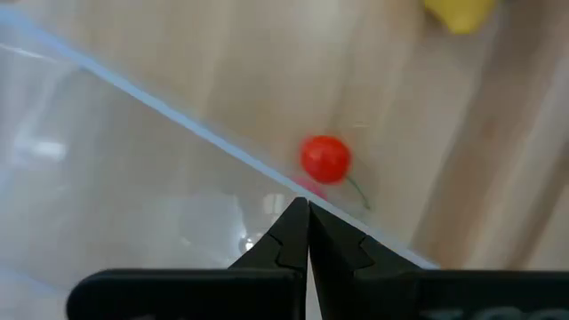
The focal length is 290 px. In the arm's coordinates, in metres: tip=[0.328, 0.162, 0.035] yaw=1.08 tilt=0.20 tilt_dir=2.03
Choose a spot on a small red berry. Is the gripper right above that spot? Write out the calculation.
Small red berry: pixel (326, 158)
Going straight down, the gripper lands at: (297, 184)
Gap right in the image ≈ 0.014 m
Gap up in the image ≈ 0.014 m
Image right, in the arm's axes = (cos(yaw), sin(yaw)) = (cos(1.08), sin(1.08)) = (0.471, 0.882)
Image up, in the arm's axes = (-sin(yaw), cos(yaw)) = (-0.882, 0.471)
Move = gap right × image right + gap up × image up = 0.014 × (0.471, 0.882) + 0.014 × (-0.882, 0.471) = (-0.006, 0.019) m
New position = tip + move = (0.328, 0.162) + (-0.006, 0.019) = (0.322, 0.181) m
Distance to move = √((-0.006)² + 0.019²) = 0.01992 m
Lined up (within 0.02 m)? 0.01992 < 0.02, so yes
